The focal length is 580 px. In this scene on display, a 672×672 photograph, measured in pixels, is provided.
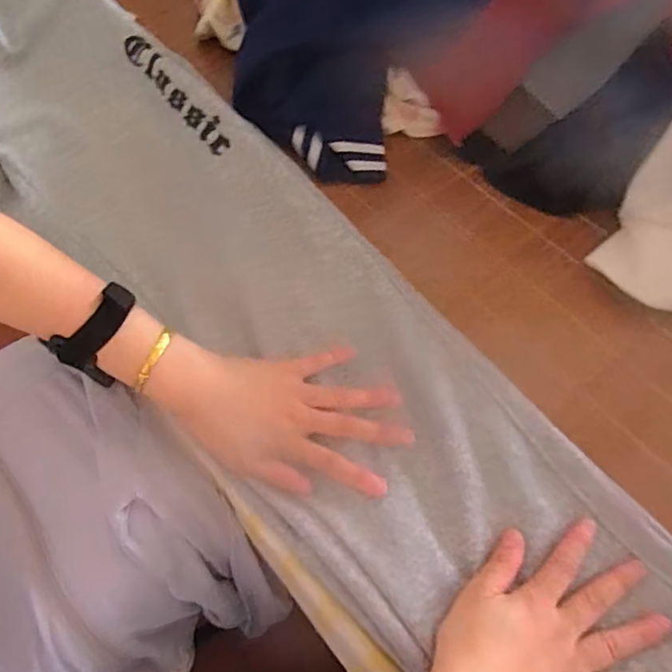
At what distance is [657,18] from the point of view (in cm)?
52.4

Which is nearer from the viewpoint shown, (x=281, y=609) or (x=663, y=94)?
(x=663, y=94)

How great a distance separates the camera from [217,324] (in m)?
0.481

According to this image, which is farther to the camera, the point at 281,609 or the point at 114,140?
the point at 281,609

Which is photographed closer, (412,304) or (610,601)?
(610,601)

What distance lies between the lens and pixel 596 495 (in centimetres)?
45.7

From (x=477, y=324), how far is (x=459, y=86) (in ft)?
0.816

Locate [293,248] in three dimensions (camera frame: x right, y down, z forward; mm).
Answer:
(-42, -81, 517)

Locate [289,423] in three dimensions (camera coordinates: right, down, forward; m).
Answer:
(-0.039, 0.064, 0.443)

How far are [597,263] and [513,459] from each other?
8.39 inches

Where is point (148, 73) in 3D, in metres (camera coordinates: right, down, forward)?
(-0.196, -0.274, 0.553)

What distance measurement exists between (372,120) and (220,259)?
0.240 m

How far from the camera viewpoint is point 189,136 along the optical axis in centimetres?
55.4

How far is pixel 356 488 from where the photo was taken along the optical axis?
0.437 metres

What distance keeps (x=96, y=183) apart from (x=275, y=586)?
43.9 cm

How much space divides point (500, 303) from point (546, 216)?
115 mm

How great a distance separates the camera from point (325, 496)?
0.436 metres

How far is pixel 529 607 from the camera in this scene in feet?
1.364

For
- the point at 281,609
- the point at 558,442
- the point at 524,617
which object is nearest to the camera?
the point at 524,617

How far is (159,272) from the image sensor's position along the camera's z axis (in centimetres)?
49.0

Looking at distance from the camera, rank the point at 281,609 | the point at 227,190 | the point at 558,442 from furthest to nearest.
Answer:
the point at 281,609 > the point at 227,190 > the point at 558,442

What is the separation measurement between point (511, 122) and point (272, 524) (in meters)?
0.431

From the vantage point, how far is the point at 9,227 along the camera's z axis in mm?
363
